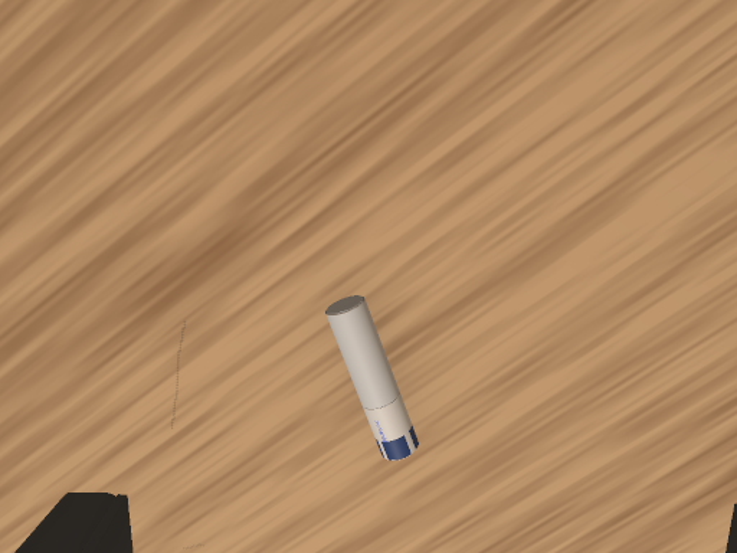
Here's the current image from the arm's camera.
Question: Looking at this photo, is the spot at pixel [706, 19] or the spot at pixel [675, 428] farther from where the picture was taken? Format: JSON
Answer: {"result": "spot at pixel [675, 428]"}

Question: What's the length of the vector from the spot at pixel [505, 206] to the battery at pixel [372, 376]? (Unit: inches) Format: JSON
Answer: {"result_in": 2.1}

Question: Could you work out the distance between the spot at pixel [43, 314] and the spot at pixel [675, 428]? (Unit: inches) Format: JSON
Answer: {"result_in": 6.8}

Question: Camera distance of the battery at pixel [372, 376]? (Unit: inches) Format: JSON
Answer: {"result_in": 6.7}

Question: Measure how far the spot at pixel [153, 386] and the spot at pixel [521, 357] are from each other. (Unit: inches) Format: JSON
Answer: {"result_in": 3.9}

Question: What's the distance to the spot at pixel [153, 386] from the camera position? (Unit: inches) Format: JSON
Answer: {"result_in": 7.2}

